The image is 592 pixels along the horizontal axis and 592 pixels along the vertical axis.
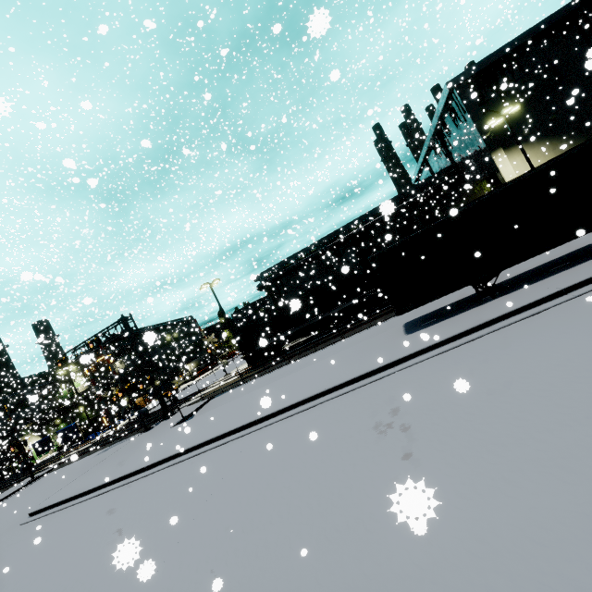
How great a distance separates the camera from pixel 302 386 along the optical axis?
12719mm

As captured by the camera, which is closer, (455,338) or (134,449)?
(455,338)

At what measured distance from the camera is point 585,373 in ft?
17.0

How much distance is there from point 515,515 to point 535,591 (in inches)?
32.5

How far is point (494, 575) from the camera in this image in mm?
2932

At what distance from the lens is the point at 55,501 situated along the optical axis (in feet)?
46.6

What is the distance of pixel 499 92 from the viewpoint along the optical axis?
2709cm

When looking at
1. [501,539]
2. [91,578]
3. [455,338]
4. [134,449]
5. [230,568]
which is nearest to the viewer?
[501,539]

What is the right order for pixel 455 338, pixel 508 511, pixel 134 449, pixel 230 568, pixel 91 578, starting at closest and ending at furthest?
pixel 508 511 → pixel 230 568 → pixel 91 578 → pixel 455 338 → pixel 134 449

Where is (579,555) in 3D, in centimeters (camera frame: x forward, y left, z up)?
(276, -265, -242)

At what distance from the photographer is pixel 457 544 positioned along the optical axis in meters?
3.40

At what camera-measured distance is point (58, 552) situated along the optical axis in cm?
882

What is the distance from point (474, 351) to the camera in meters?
8.27

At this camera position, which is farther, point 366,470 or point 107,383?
point 107,383

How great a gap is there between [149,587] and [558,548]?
20.8ft

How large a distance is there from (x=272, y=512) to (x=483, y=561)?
377cm

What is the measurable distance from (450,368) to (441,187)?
35277mm

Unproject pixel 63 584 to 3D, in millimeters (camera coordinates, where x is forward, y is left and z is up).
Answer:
(6898, 5422, -6715)

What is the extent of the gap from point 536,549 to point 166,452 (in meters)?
13.5

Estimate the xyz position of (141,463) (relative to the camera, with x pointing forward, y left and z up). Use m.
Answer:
(13.20, 6.87, -7.49)

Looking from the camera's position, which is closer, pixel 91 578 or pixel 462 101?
pixel 91 578

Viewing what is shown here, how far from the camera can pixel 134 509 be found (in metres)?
9.23

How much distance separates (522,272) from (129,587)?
16.7m
